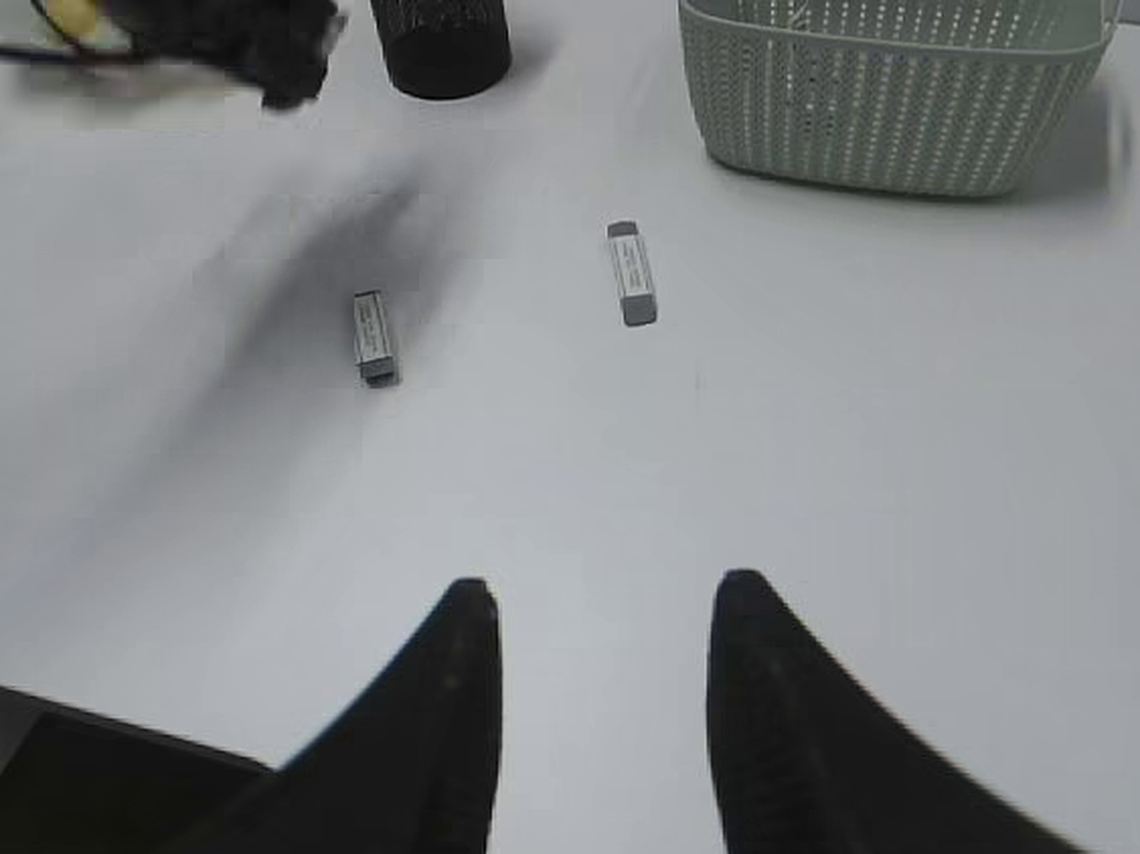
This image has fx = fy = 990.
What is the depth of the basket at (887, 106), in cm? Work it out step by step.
Real span: about 17.2 cm
Edge pixels: (691, 98), (1072, 98)
Span in pixels = 1072 - 691 = 381 px
Distance from the camera = focal length * real span / span in pixels = 990 * 17.2 / 381 = 44.7 cm
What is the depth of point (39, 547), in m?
0.40
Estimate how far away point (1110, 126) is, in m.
0.52
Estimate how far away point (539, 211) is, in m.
0.50
